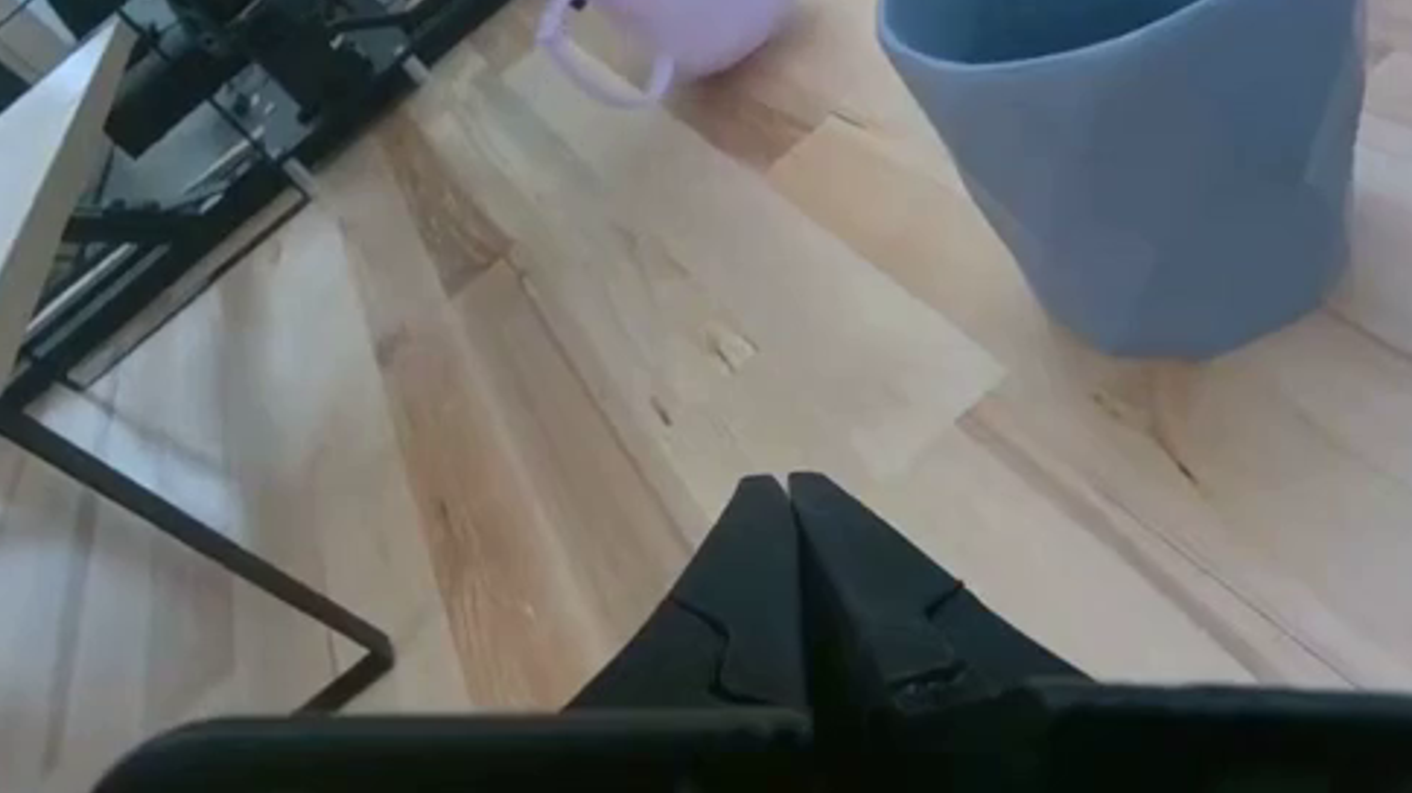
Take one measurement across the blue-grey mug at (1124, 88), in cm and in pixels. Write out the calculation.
True span ≈ 8.3 cm
Opposite edges: (911, 88), (1360, 88)
Span in pixels = 1360 − 911 = 449 px
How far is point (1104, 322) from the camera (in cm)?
22.3
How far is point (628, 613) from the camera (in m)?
0.262
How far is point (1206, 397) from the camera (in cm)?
21.3
